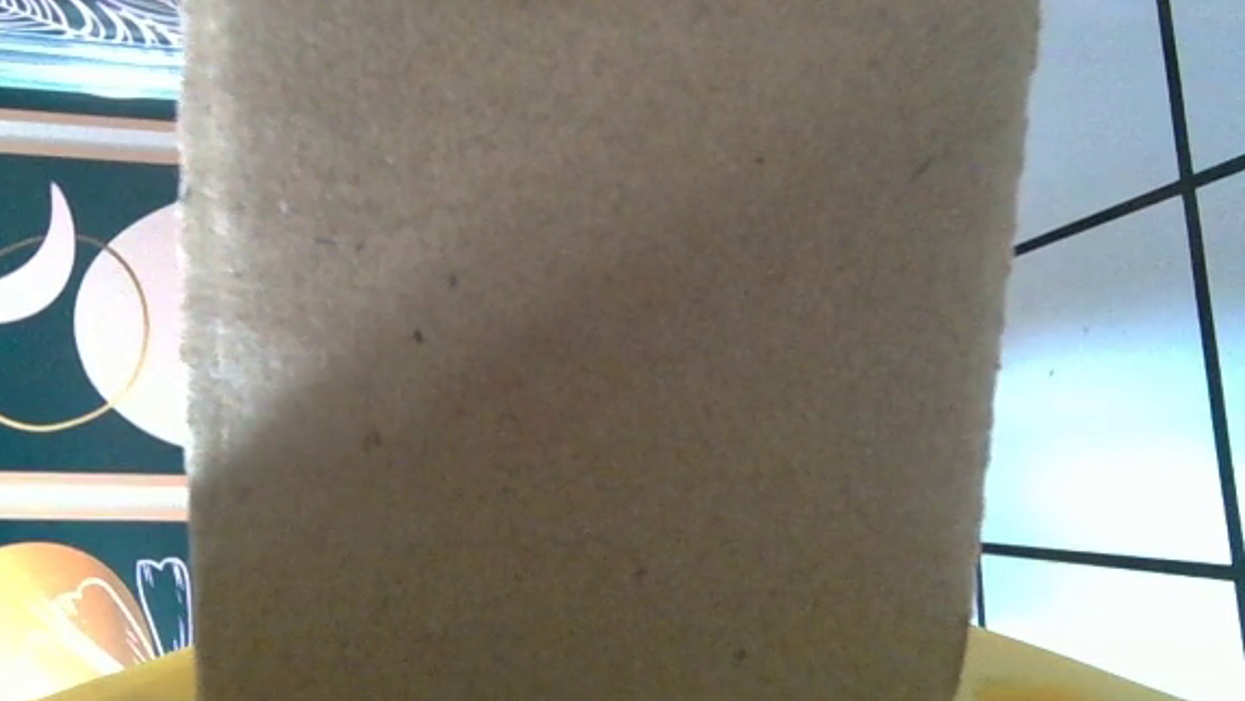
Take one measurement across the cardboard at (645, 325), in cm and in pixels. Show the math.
True span ~ 5.5 cm
Edges: (189, 325), (998, 325)
Apparent span = 998 - 189 = 809 px
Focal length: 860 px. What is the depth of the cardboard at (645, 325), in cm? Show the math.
Depth = focal length * true span / apparent span = 860 * 5.5 / 809 = 5.8 cm
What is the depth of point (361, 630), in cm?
5.9
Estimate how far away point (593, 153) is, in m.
0.056
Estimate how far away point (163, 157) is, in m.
0.858
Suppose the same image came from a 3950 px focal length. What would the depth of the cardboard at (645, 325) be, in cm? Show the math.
Depth = focal length * true span / apparent span = 3950 * 5.5 / 809 = 26.9 cm
